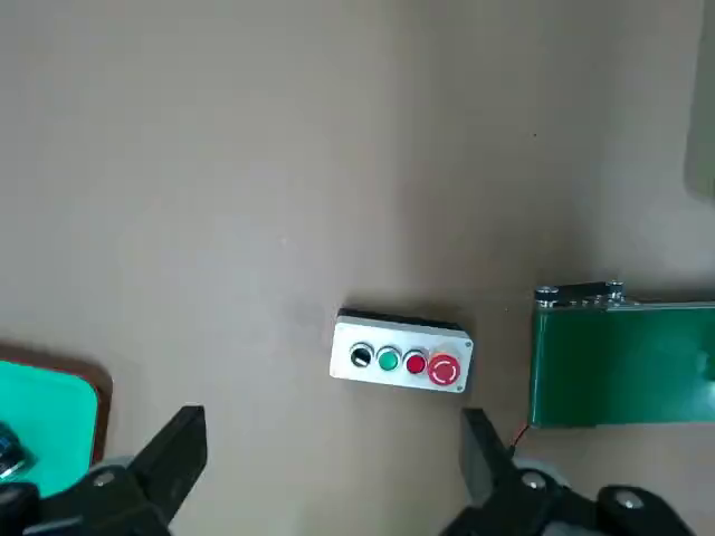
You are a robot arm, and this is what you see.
Depth check: which is nearer the camera, the control box at pixel x=402, y=355 or the point at x=678, y=505? Answer in a sentence.
Pretty sure it's the control box at pixel x=402, y=355.
Depth check: which is nearer the camera, the point at x=62, y=513 or the point at x=507, y=246? Answer in a sentence.
Pretty sure it's the point at x=62, y=513.
From where this photo was taken, how far away is the point at x=197, y=17? A rough figure will do. Answer in a sentence.
That's 519 millimetres.
Please report the distance between the lens and the point at x=534, y=190. A rough figure will do. Tell me briefly.
Roughly 560 millimetres.
